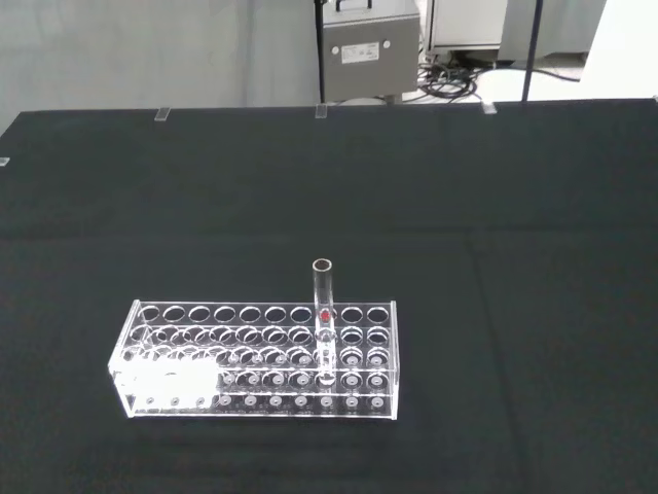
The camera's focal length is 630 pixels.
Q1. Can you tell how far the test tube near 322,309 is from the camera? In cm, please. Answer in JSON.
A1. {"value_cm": 54.1}

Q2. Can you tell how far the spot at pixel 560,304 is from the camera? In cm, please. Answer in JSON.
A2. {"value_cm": 68.8}

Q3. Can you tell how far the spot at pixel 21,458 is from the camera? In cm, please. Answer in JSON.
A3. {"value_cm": 55.8}

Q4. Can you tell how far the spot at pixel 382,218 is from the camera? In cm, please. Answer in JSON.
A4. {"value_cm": 81.2}

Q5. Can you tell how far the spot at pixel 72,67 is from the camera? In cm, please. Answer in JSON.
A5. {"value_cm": 146.2}

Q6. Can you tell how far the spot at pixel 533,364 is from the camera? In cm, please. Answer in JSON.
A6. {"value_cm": 62.5}

